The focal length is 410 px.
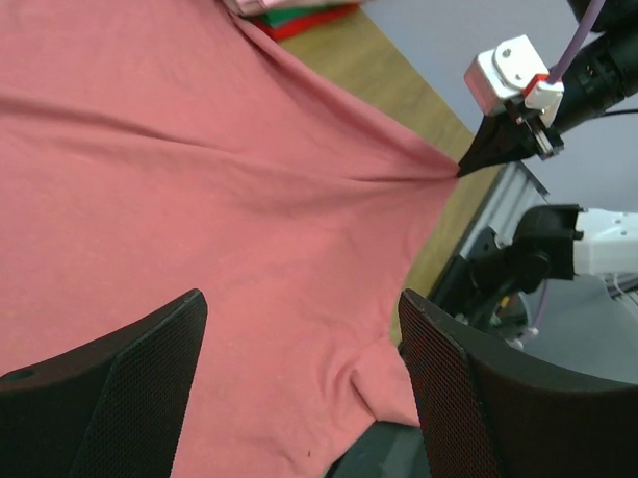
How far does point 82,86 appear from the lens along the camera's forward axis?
0.390 m

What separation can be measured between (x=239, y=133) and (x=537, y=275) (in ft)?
1.226

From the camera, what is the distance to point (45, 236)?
322mm

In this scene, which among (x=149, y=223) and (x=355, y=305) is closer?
(x=149, y=223)

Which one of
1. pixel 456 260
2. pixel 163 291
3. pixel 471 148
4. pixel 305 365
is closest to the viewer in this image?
pixel 163 291

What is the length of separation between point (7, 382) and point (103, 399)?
17 millimetres

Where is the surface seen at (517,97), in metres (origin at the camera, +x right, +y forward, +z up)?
(0.143, 0.294, 0.102)

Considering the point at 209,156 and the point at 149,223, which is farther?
the point at 209,156

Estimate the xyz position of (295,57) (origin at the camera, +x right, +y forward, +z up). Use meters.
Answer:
(-0.032, 0.548, 0.243)

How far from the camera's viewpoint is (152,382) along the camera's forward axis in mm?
102

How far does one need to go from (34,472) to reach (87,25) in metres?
0.481

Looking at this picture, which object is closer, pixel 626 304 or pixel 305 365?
pixel 305 365

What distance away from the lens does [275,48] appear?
53.6 centimetres

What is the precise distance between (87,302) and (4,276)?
2.33 inches

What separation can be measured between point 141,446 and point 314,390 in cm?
30.1

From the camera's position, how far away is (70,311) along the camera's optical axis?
1.015 ft

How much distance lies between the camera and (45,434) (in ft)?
0.205

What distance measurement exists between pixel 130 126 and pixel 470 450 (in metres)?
0.413

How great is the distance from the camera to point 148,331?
102 millimetres

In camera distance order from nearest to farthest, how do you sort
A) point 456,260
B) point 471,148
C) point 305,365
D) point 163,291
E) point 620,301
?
1. point 163,291
2. point 305,365
3. point 471,148
4. point 456,260
5. point 620,301

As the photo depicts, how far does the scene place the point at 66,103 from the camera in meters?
0.372

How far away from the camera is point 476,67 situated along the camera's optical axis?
0.299 m

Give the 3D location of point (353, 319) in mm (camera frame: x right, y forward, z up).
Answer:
(37, 434, -86)
